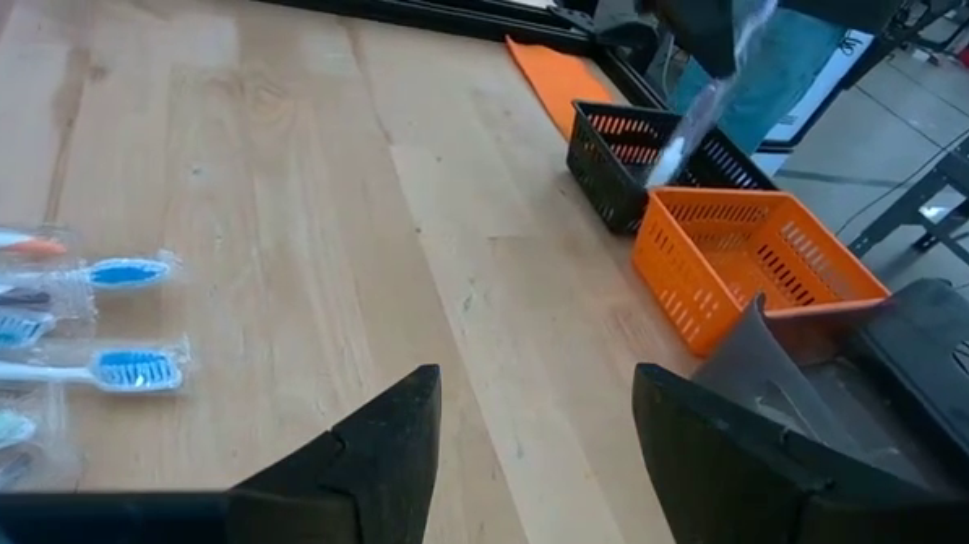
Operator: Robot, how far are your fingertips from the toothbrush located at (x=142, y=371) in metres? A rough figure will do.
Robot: About 0.18 metres
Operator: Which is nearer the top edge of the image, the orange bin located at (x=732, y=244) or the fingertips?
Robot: The orange bin located at (x=732, y=244)
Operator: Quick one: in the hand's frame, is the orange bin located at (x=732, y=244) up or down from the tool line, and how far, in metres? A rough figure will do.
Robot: Down 0.06 metres
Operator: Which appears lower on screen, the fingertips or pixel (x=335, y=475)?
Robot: Pixel (x=335, y=475)
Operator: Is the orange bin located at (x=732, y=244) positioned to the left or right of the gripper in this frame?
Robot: Right
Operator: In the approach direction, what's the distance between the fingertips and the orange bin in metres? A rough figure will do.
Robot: About 0.32 metres
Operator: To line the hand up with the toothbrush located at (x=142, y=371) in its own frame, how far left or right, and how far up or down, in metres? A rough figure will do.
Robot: Left 0.15 metres and down 0.05 metres
